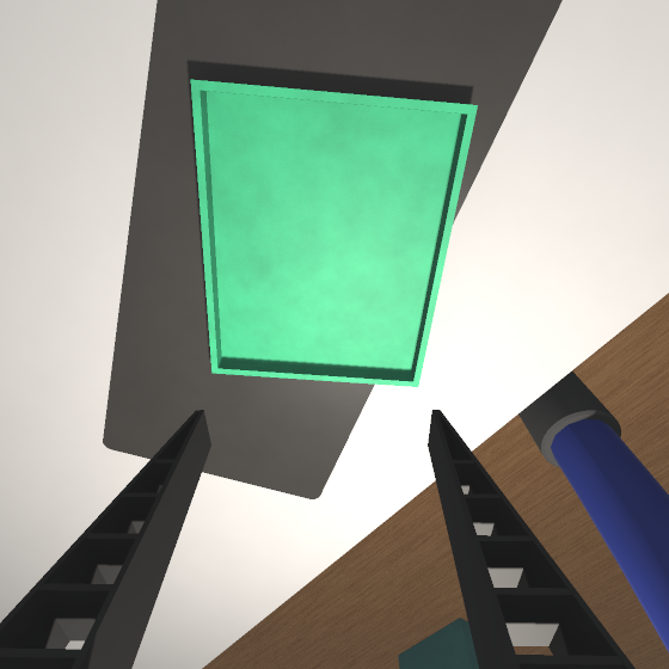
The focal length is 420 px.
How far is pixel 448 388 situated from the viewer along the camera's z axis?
1.559 feet

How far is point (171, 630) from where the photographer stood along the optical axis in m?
0.716

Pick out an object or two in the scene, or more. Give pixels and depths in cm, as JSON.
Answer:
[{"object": "tray", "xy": [324, 228], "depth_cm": 38.6}]

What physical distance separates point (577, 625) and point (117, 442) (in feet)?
1.756

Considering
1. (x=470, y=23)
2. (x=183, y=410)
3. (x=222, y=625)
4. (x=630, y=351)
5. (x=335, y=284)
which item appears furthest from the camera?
(x=630, y=351)

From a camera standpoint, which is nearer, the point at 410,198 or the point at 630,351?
the point at 410,198

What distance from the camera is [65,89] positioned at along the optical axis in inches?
13.28

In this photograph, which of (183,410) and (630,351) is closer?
(183,410)

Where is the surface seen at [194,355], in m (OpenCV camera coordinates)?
(-0.153, 0.023, 0.455)

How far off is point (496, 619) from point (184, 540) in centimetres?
61.9

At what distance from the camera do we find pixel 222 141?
0.352 metres

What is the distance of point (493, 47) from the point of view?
1.058 ft

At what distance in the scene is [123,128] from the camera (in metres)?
0.351

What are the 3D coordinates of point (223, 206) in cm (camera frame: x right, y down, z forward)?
(-10.0, -11.6, 37.7)

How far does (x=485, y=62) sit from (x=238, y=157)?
0.212 m

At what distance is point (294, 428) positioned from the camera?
0.503 meters

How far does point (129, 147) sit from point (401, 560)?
2.264 m

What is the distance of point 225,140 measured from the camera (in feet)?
1.154
